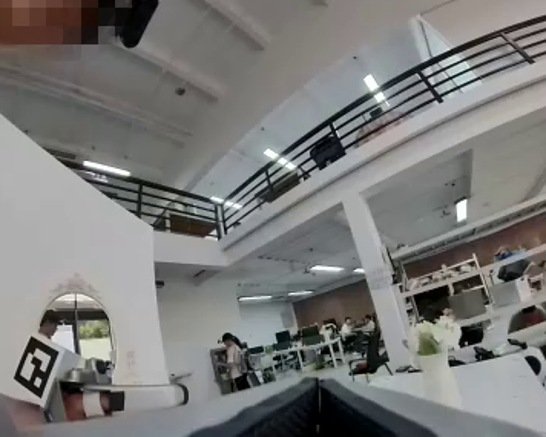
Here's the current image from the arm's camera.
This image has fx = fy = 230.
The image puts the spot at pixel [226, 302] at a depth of 4.90 m.
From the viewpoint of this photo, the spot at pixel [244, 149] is 6.85 m away.
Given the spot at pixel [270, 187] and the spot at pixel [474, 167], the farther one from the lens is the spot at pixel [270, 187].
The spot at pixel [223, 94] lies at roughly 5.27 m from the camera.
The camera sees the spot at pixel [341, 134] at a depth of 3.47 m.
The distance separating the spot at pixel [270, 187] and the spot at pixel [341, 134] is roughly 1.37 m.
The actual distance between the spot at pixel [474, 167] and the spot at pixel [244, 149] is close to 5.73 m.
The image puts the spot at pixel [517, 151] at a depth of 2.28 m.
